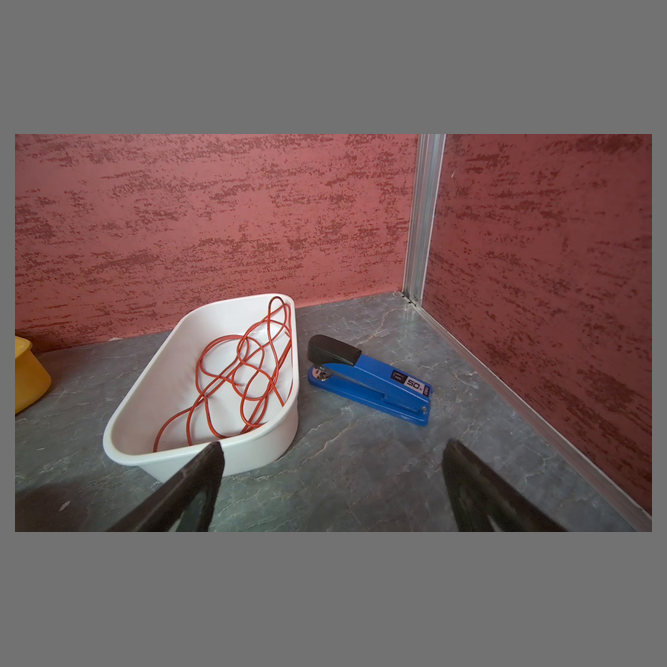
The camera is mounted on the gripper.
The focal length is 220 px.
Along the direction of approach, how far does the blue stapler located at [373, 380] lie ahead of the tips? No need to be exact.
Estimated 13 cm.
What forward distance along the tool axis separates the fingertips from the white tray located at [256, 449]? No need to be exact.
About 6 cm.
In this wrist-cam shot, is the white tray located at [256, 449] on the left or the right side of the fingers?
From what I can see, left.
